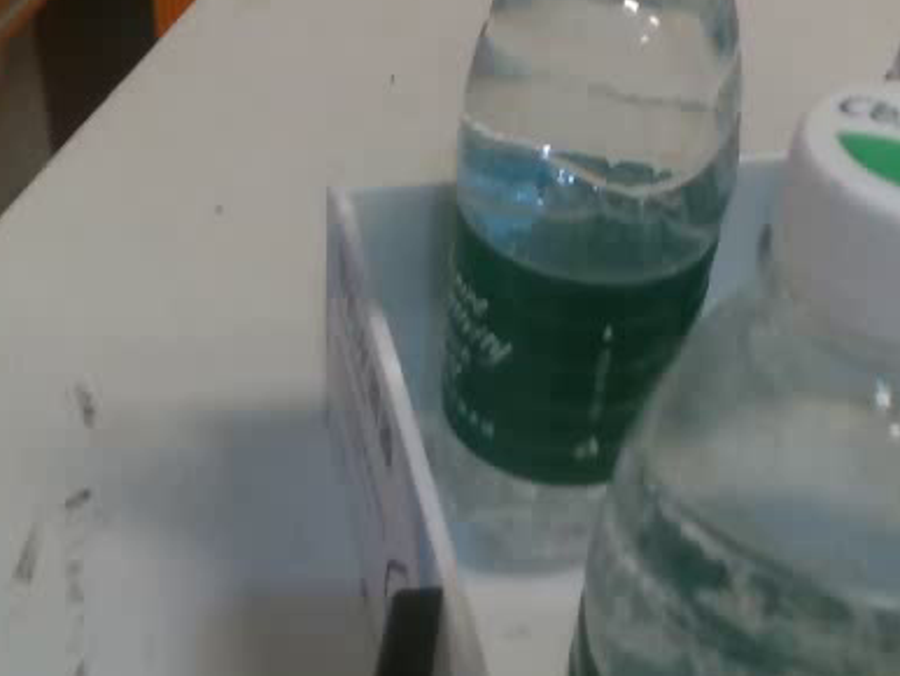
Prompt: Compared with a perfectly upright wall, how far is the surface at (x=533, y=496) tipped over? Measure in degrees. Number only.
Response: 9

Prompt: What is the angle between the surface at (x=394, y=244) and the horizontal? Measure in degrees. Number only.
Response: 86

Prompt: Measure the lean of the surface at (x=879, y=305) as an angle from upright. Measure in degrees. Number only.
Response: 8

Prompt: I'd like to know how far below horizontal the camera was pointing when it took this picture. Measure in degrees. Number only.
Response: 39

